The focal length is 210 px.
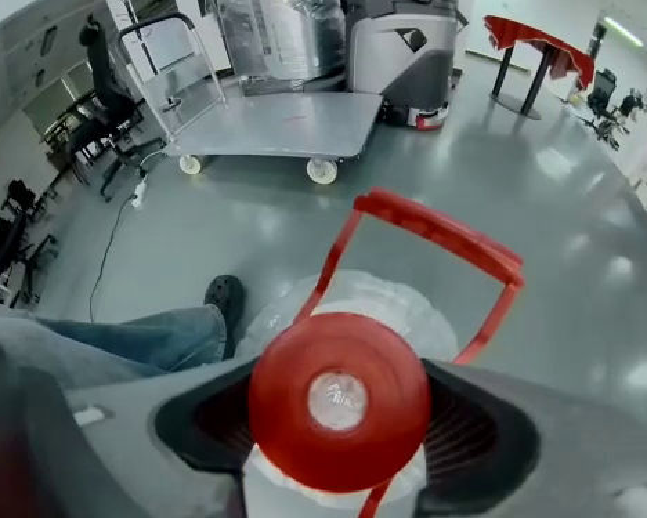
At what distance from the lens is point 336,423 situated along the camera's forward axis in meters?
0.072

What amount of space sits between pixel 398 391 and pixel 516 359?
0.693 meters

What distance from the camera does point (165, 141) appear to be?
140.1 centimetres

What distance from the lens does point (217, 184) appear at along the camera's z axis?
959mm

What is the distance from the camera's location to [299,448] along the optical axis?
7.0 cm

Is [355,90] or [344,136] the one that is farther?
[355,90]

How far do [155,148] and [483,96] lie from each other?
2950 mm

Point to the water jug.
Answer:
[368,307]

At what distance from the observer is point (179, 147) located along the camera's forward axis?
88.5 centimetres

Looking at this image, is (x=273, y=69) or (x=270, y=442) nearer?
(x=270, y=442)

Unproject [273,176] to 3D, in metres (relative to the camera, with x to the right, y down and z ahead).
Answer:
(-0.238, -0.386, 0.927)

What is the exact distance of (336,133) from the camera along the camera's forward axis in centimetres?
72.6

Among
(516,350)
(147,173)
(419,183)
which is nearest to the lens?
(516,350)

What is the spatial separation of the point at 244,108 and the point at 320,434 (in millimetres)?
1399

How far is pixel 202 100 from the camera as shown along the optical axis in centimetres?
199.2

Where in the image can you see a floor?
(571, 189)

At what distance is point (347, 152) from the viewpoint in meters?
0.653

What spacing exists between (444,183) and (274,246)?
757 millimetres

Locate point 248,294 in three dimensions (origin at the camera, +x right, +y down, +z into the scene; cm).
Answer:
(-24.3, 11.6, 65.3)

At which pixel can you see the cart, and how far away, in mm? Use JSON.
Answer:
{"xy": [267, 122], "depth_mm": 858}
